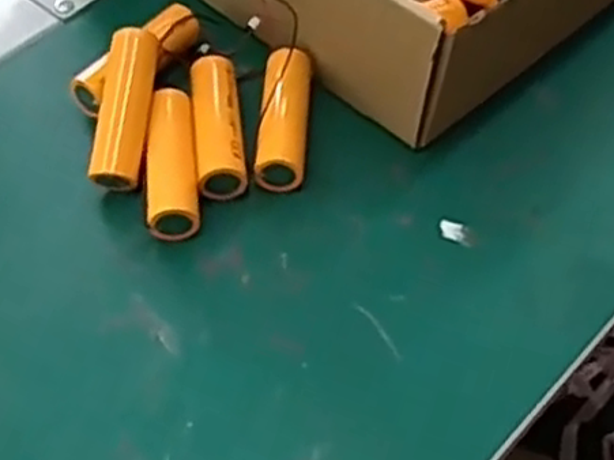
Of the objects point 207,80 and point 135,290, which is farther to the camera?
point 207,80

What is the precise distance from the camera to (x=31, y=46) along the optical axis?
45.9 centimetres

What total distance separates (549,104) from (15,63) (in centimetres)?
26.3

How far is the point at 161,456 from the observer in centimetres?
33.4

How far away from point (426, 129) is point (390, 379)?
12.3 centimetres

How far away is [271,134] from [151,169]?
0.056 m

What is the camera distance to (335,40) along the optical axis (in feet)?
1.367

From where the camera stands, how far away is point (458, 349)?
0.369 m

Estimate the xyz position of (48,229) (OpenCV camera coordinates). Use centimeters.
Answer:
(-11.1, 0.0, 39.1)

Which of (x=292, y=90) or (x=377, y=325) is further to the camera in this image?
(x=292, y=90)

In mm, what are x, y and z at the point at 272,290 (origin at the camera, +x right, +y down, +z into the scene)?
(-14, 25, 382)

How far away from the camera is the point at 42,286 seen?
1.231 ft

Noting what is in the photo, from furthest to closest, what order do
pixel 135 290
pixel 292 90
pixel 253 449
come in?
pixel 292 90
pixel 135 290
pixel 253 449

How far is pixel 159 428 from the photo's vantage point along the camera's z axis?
13.42 inches

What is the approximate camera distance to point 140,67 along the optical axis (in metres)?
0.412

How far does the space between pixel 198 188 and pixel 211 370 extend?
3.28 inches

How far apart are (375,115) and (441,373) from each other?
0.130 m

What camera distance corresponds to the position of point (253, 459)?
1.107 ft

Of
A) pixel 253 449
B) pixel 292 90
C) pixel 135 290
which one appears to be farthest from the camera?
pixel 292 90

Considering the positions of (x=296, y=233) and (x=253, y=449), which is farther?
(x=296, y=233)

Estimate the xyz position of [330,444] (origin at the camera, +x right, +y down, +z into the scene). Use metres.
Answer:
(0.008, 0.079, 0.343)

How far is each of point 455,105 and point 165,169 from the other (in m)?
0.135

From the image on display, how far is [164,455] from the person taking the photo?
335 mm
